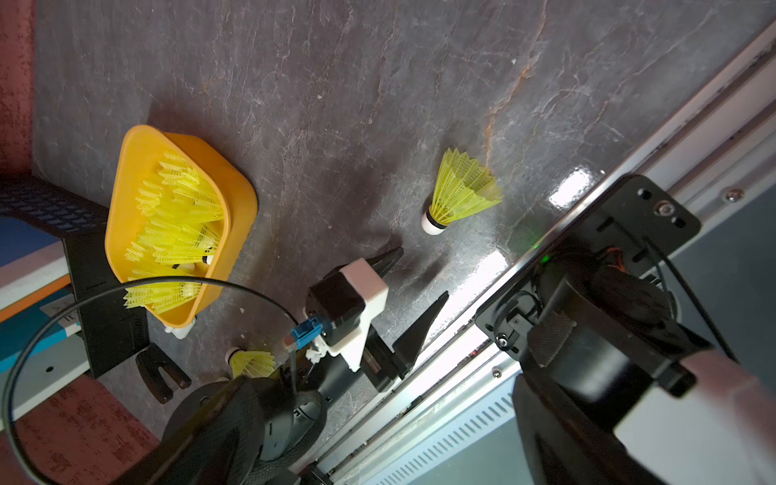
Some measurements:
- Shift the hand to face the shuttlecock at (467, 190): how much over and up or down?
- right 0.077 m; up 0.010 m
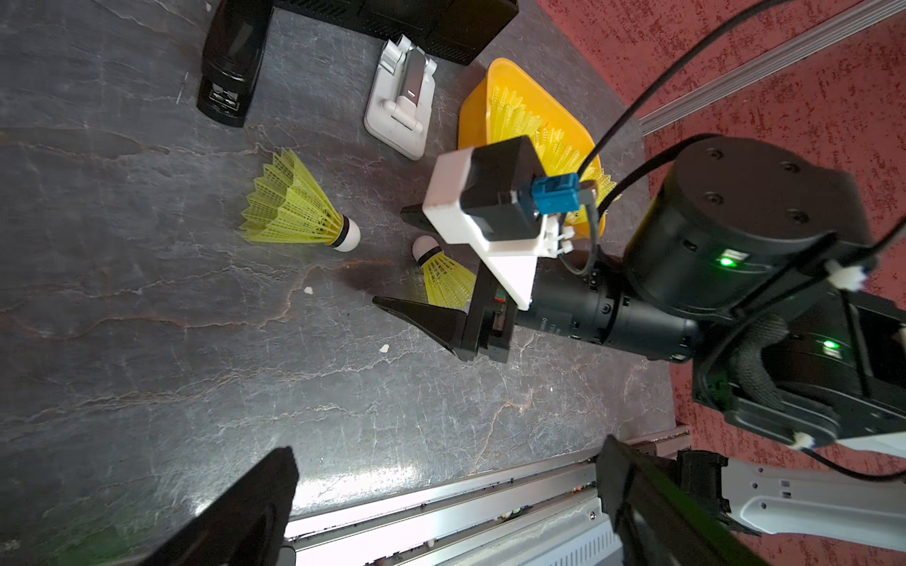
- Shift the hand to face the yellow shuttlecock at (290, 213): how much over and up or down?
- left 0.100 m; up 0.033 m
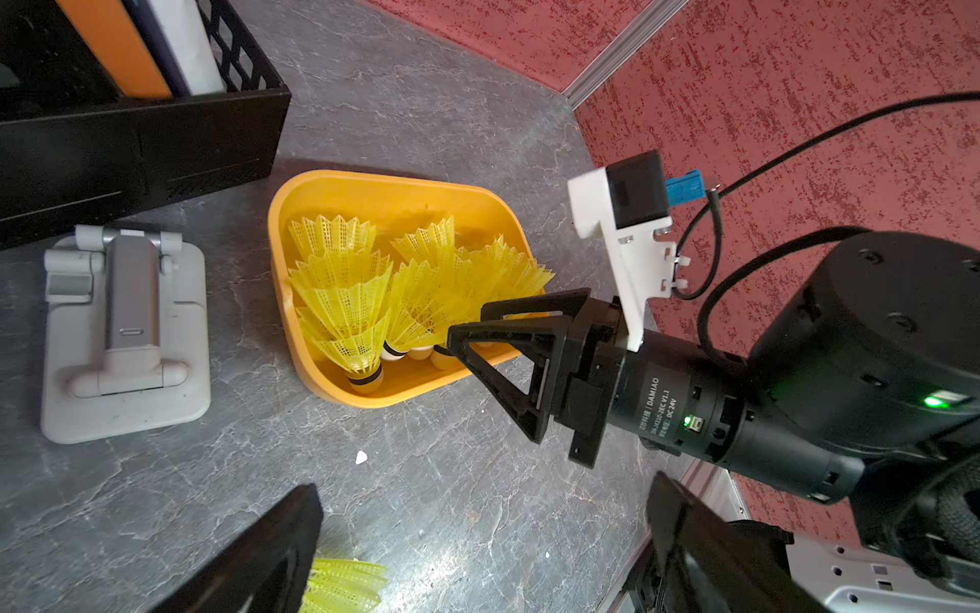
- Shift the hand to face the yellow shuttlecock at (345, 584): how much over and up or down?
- left 0.083 m; down 0.143 m
